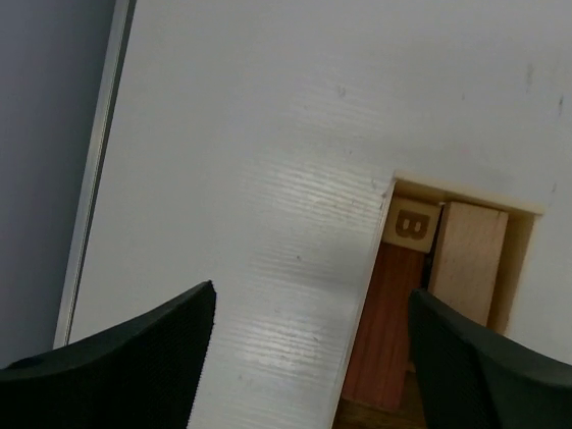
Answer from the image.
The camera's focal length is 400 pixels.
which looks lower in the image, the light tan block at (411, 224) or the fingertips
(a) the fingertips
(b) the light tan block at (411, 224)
(a)
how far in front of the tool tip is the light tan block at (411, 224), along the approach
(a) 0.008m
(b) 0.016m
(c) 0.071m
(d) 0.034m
(c)
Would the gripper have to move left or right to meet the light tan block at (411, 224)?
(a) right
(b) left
(a)
